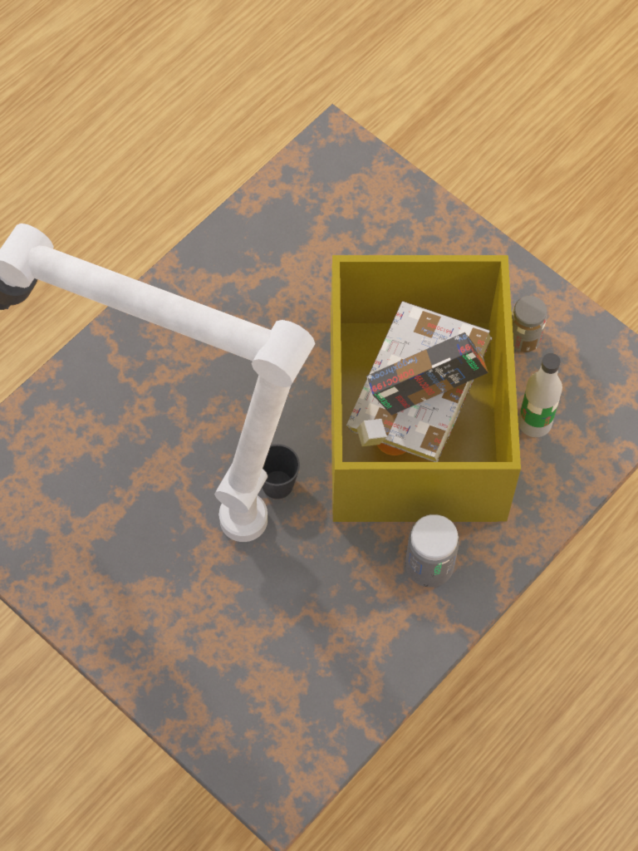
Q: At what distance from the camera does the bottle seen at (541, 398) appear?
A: ~3.07 meters
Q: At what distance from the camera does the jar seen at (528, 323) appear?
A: ~3.18 meters
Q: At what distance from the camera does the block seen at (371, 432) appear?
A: ~3.00 meters
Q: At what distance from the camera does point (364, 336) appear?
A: ~3.28 meters
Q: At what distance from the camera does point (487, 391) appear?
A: ~3.23 meters
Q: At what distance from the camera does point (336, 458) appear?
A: ~2.94 meters
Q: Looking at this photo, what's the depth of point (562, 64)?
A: ~4.68 meters
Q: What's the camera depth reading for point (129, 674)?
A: ~3.00 meters
